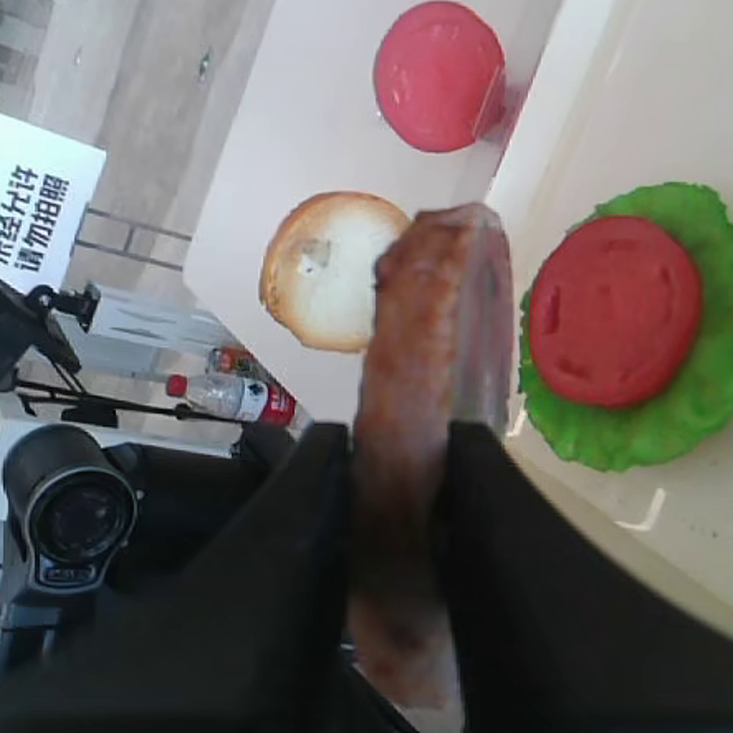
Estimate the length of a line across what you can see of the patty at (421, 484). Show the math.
Actual span ≈ 7.5 cm
Edge pixels: (391, 698), (461, 205)
Span in the image = √((461 − 391)² + (698 − 205)²) = 498 px
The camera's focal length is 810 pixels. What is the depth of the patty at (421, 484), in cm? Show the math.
Distance from the camera = focal length × actual span / span in the image = 810 × 7.5 / 498 = 12.2 cm
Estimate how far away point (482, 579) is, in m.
0.085
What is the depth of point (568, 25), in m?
0.407
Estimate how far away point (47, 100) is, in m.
4.539
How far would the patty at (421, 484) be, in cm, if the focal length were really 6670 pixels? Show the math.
Distance from the camera = focal length × actual span / span in the image = 6670 × 7.5 / 498 = 100.5 cm
